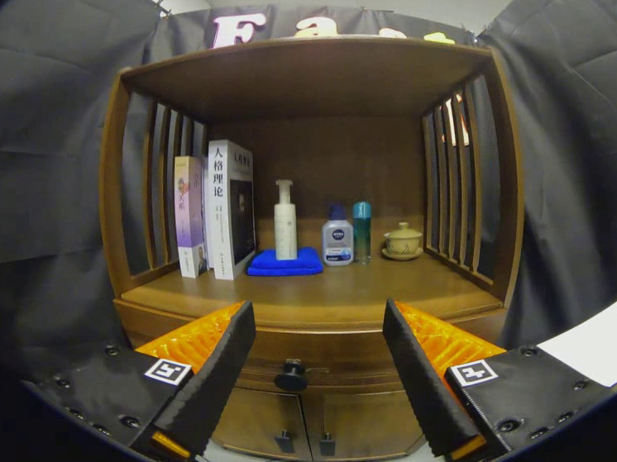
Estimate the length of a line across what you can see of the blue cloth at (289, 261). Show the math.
True span ≈ 12.4 cm
Edge pixels: (250, 264), (319, 260)
Apparent span = √((319 − 250)² + (264 − 260)²) = 69 px
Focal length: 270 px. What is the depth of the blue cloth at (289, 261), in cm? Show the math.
Depth = focal length × true span / apparent span = 270 × 12.4 / 69 = 48.5 cm
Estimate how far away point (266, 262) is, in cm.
46.1
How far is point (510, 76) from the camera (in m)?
1.076
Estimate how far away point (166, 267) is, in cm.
41.5
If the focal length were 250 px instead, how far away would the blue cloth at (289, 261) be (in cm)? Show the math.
Depth = focal length × true span / apparent span = 250 × 12.4 / 69 = 44.9 cm
